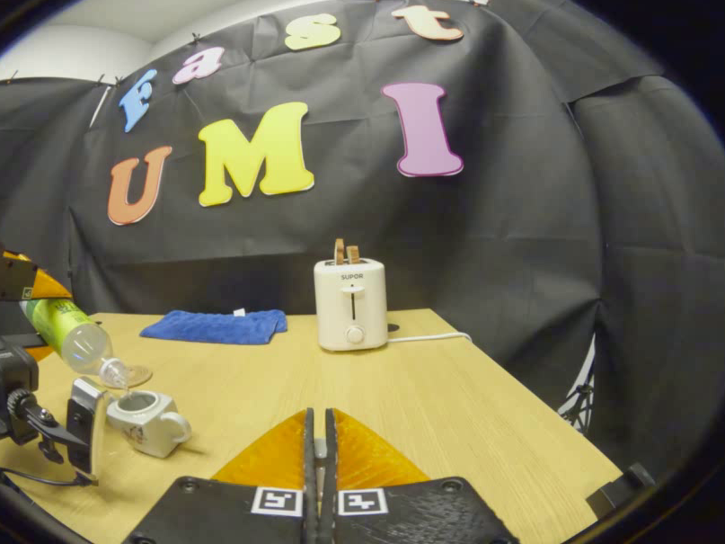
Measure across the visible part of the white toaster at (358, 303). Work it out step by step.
Physical size ≈ 12.2 cm
Edge pixels: (316, 306), (385, 302)
Apparent size = √((385 - 316)² + (306 - 302)²) = 69 px
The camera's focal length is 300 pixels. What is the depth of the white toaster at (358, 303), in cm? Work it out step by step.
Distance = focal length × physical size / apparent size = 300 × 12.2 / 69 = 53.0 cm
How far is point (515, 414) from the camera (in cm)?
24.9
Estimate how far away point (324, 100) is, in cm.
64.8
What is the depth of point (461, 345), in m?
0.492
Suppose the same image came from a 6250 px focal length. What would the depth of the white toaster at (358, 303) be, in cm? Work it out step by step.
Distance = focal length × physical size / apparent size = 6250 × 12.2 / 69 = 1105.1 cm
